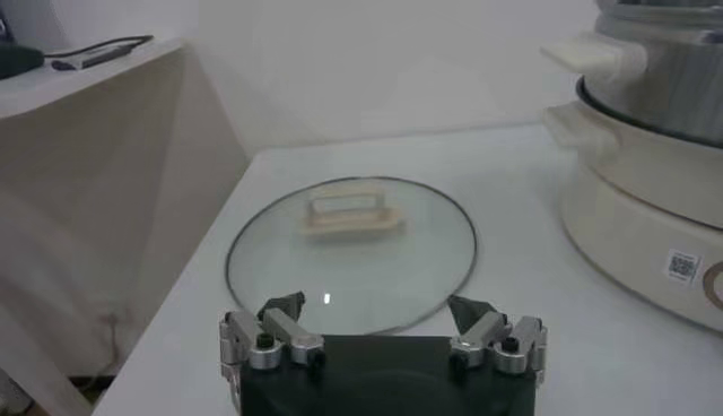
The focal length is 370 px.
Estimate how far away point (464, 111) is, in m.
0.625
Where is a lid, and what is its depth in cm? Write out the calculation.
Location: (365, 242)
Edges: (228, 256), (476, 256)
Span in the image = 476 - 228 = 248 px
True span ≈ 27.6 cm
Depth = focal length × true span / span in the image = 370 × 27.6 / 248 = 41.2 cm
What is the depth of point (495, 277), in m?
0.356
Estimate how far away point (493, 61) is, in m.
0.582
